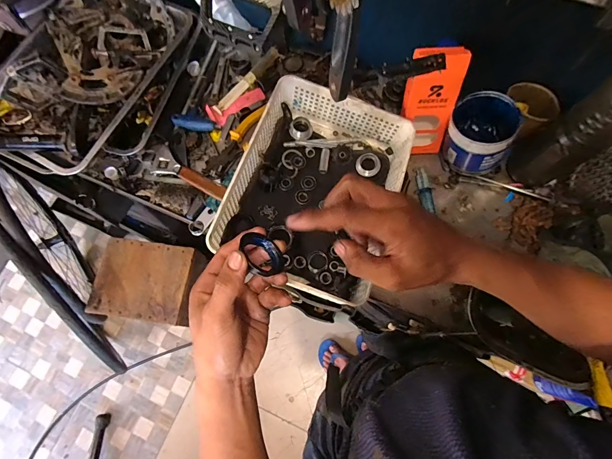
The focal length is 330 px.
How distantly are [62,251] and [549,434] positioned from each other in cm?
145.6

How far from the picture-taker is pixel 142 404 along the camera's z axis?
1.347 m

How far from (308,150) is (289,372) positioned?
1.033 m

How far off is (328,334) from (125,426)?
2.939 feet

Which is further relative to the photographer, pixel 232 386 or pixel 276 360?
pixel 276 360

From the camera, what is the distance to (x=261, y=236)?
32.9 centimetres

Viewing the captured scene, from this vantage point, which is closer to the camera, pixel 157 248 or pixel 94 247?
pixel 157 248

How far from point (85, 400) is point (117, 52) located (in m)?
1.377

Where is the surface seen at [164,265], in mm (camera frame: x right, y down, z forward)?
(-456, 118, 1051)

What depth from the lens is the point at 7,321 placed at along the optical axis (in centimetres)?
143.1

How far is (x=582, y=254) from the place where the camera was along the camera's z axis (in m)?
0.518

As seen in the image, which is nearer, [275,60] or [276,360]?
[275,60]

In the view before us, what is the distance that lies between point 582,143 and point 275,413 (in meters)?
1.282

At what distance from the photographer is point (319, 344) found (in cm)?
133.7

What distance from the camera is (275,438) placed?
1.243 meters

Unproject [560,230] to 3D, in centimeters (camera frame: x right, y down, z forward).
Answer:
(42.1, 0.2, 54.5)

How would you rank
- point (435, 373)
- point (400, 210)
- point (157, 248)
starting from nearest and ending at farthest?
point (400, 210), point (435, 373), point (157, 248)

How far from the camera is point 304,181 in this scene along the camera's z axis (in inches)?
23.03

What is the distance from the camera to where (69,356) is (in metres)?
1.395

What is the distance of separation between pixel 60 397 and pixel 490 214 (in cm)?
171.2

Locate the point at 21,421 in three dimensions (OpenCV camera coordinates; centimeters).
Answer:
(-119.4, 80.5, 135.1)

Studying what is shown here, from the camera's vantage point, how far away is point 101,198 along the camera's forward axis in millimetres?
848

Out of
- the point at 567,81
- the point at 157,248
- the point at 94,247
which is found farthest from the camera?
the point at 94,247
